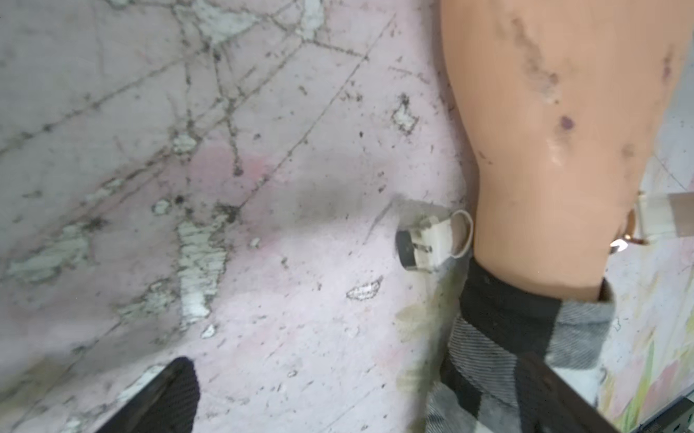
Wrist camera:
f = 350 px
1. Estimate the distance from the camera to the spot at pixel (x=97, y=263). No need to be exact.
4 in
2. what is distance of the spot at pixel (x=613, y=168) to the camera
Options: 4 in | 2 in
4 in
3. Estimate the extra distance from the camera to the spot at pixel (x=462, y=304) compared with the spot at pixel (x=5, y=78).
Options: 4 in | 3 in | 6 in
3 in
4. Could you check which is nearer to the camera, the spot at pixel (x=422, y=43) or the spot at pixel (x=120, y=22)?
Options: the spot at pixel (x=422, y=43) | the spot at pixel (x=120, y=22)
the spot at pixel (x=120, y=22)
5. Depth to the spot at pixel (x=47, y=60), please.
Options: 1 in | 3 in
3 in
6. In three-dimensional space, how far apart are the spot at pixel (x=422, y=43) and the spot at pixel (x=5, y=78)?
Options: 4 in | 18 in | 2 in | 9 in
4 in
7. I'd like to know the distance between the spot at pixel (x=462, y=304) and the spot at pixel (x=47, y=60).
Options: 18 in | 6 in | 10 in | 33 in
6 in
